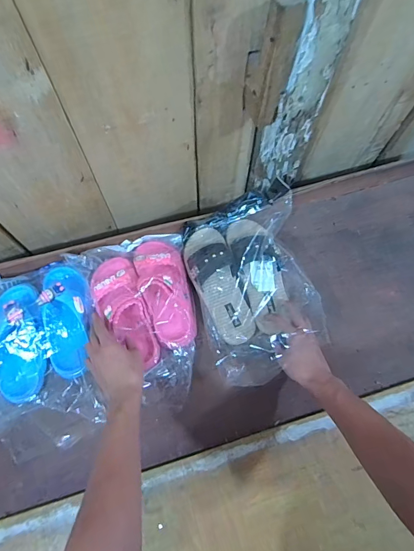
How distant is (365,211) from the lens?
30.97 inches

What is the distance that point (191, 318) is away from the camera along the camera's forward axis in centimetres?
66.6

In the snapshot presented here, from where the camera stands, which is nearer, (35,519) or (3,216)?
(35,519)

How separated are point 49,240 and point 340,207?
0.640 m

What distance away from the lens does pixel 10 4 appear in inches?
14.33

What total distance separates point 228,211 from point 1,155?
0.409m

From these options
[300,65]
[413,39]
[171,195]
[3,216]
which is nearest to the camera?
[300,65]

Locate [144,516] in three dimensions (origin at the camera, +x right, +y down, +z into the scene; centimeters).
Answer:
(-10.0, 38.4, 58.4)

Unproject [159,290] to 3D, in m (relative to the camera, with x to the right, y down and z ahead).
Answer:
(-0.085, 0.025, 0.637)

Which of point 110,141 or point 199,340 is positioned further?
point 199,340

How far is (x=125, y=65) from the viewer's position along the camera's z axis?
0.464m

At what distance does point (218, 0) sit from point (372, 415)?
56.4 centimetres

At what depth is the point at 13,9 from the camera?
1.211ft

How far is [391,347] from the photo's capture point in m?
0.690

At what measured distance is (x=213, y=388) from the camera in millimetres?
662

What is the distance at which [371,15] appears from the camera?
19.50 inches

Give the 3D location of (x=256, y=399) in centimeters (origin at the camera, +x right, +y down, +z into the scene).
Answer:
(8.8, 22.3, 66.0)

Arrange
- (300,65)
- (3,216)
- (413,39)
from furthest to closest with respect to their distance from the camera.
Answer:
(3,216), (413,39), (300,65)

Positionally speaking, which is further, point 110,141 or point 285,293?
point 285,293

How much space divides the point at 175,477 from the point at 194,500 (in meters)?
0.046

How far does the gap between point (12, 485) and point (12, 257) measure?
444 millimetres

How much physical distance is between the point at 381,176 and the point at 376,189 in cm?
4.1

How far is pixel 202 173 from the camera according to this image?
733mm
